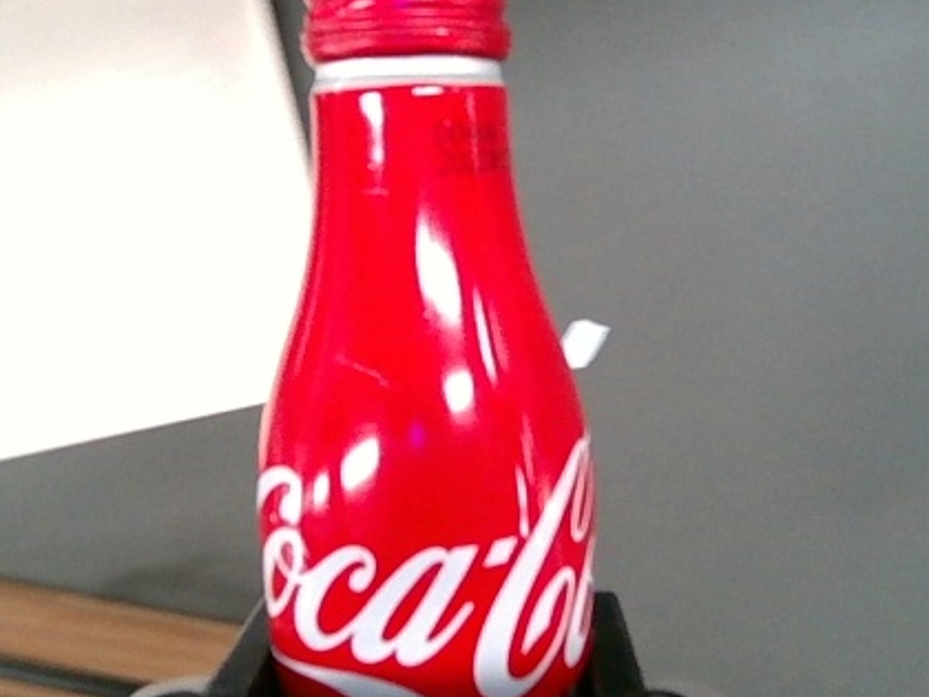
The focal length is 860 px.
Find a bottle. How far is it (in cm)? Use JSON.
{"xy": [425, 501], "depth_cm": 10.2}
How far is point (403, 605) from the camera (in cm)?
10.4
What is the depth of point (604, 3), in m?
0.48
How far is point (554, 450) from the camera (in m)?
0.11
